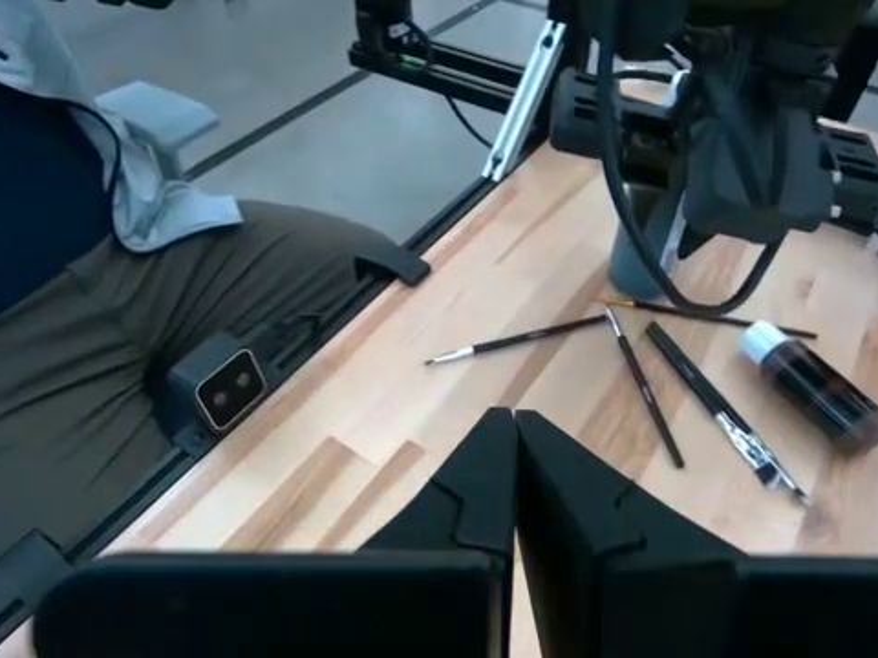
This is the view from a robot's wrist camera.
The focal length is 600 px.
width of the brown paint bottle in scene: 3.0 cm
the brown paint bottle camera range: 35.6 cm
